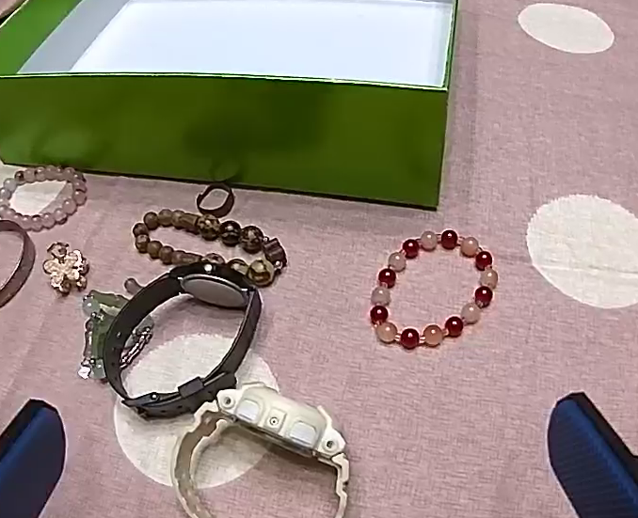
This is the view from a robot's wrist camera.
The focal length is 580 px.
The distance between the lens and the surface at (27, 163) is 0.327 m.
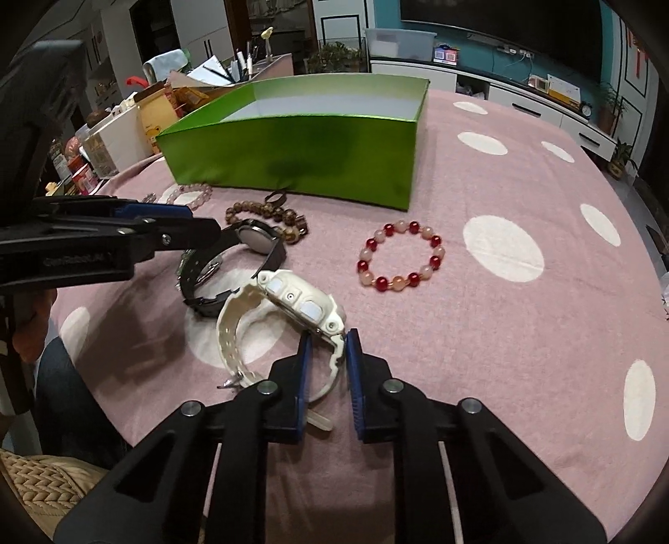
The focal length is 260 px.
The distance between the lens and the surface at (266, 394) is 0.074 m.
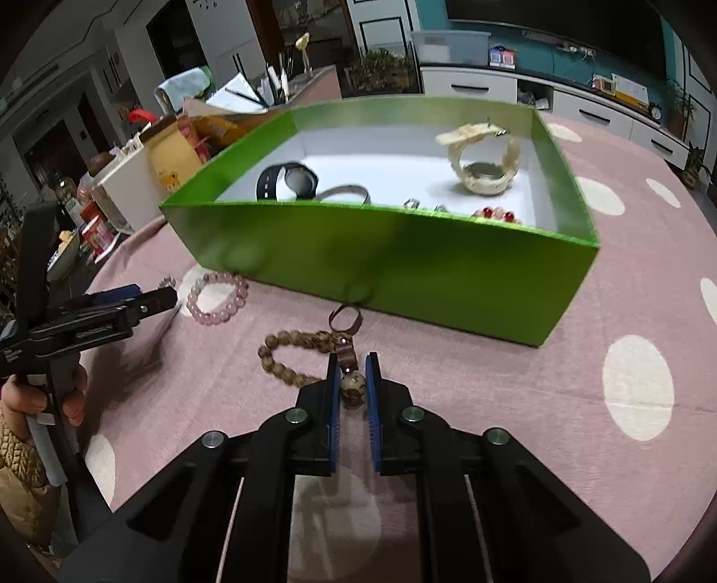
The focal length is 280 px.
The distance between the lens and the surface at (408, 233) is 0.103 m.
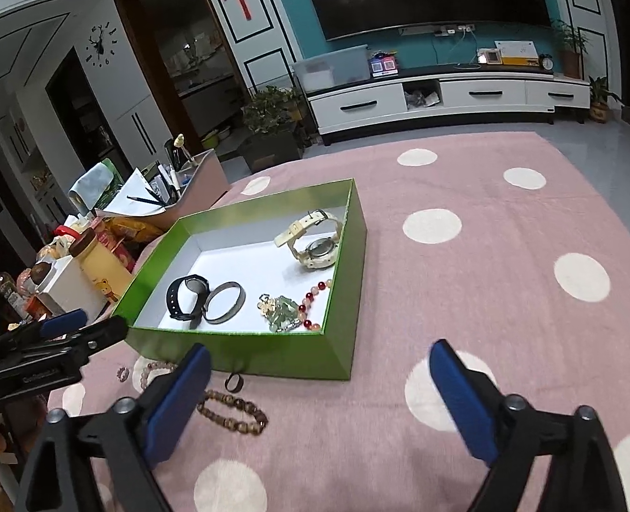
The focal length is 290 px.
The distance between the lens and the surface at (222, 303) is 0.344 m.
